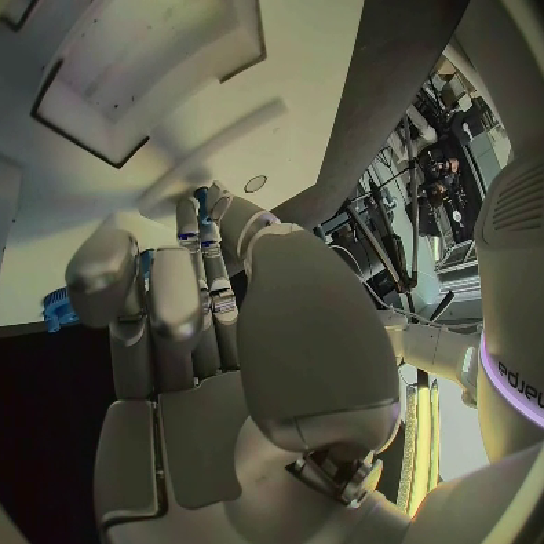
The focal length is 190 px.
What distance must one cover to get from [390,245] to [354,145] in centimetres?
58.9

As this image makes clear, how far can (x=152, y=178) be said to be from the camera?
0.092m

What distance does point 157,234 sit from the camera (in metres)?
0.145

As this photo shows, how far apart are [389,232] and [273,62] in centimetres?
74.7

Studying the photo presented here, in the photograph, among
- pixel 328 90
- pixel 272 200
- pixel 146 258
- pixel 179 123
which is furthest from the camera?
pixel 272 200

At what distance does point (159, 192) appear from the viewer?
9.9 cm

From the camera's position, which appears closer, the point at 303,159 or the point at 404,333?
the point at 303,159

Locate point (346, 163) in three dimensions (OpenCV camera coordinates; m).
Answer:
(0.116, -0.131, 0.253)

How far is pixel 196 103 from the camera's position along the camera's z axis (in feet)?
0.223

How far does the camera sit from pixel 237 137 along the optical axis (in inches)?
3.81

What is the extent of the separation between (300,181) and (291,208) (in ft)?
0.301

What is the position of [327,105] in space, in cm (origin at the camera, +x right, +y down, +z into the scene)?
(4.4, -10.0, 11.6)

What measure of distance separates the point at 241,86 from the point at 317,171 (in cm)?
17.2

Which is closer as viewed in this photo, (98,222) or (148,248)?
(98,222)

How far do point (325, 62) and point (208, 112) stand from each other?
0.072m

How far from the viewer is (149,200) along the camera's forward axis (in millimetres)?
101

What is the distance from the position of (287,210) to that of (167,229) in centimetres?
20.8

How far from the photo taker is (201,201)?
0.392 feet

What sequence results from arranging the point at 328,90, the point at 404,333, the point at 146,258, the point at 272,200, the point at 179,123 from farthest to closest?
the point at 404,333 → the point at 272,200 → the point at 146,258 → the point at 328,90 → the point at 179,123

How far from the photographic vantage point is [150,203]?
0.335ft

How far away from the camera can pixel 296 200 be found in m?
0.289

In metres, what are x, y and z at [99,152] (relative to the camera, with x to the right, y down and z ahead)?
(-0.059, -0.033, 0.041)

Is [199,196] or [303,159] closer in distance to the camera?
[199,196]
